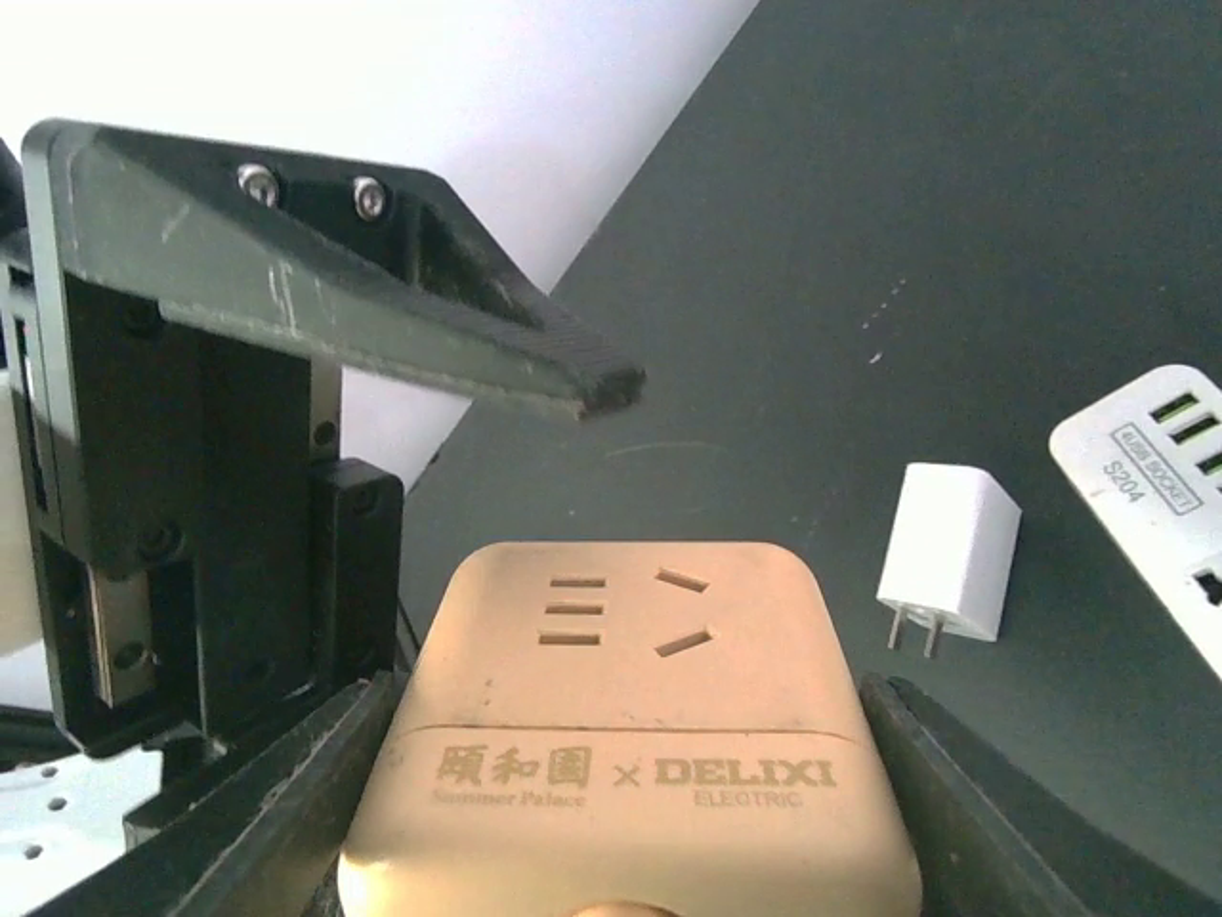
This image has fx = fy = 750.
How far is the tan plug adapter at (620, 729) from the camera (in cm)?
8.3
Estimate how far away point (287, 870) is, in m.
0.070
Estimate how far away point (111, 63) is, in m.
0.444
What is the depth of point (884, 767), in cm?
8.8
